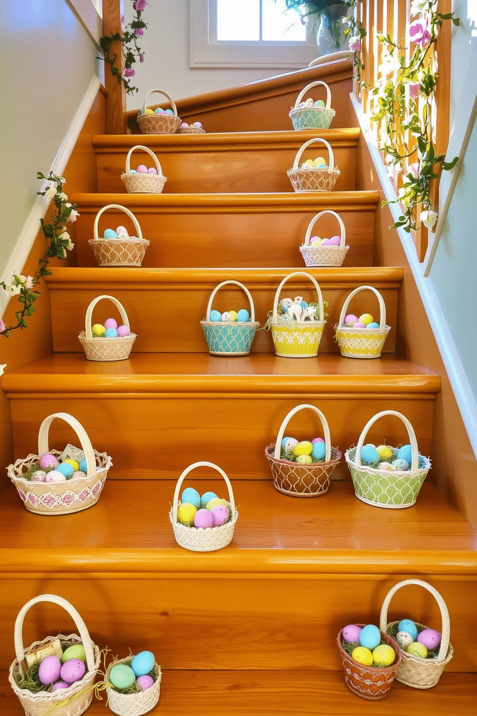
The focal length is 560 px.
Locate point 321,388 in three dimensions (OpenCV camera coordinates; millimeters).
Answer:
(184, 67, 1241)

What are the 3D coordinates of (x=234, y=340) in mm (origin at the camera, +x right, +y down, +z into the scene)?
(-10, -47, 1491)

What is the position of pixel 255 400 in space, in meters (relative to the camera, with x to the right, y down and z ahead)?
(0.04, 0.10, 1.27)

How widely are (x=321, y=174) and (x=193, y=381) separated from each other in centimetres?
98

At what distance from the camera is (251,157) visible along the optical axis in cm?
208

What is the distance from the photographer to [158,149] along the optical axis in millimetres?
2106

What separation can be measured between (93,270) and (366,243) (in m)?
0.88

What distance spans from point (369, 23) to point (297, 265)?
93cm

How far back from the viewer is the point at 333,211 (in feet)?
5.56

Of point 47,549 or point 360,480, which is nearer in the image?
point 47,549

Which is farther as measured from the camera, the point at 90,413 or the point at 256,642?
the point at 90,413

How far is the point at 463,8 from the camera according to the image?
111 centimetres

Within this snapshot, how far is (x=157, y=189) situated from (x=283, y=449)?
45.0 inches

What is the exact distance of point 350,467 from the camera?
1161 millimetres

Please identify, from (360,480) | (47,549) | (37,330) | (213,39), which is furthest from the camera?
(213,39)

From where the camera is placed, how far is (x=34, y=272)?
4.80ft

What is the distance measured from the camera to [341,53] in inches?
107

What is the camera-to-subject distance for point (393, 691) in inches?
37.5

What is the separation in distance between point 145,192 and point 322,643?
59.0 inches

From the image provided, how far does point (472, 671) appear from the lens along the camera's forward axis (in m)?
1.00

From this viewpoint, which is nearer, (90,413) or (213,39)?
(90,413)

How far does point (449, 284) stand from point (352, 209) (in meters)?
0.68

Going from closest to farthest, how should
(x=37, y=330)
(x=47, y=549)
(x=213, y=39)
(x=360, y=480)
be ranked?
(x=47, y=549) → (x=360, y=480) → (x=37, y=330) → (x=213, y=39)
